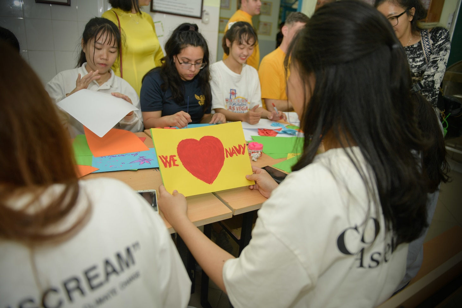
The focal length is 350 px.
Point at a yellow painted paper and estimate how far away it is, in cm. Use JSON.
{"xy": [202, 158], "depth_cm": 108.3}
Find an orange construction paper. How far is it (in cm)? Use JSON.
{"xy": [114, 143], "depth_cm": 134.6}
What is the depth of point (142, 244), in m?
0.619
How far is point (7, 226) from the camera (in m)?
0.526
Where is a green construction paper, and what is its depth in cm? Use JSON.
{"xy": [280, 144], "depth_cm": 150.9}
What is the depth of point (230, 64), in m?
2.068
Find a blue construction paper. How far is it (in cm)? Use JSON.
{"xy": [126, 161], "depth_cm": 123.7}
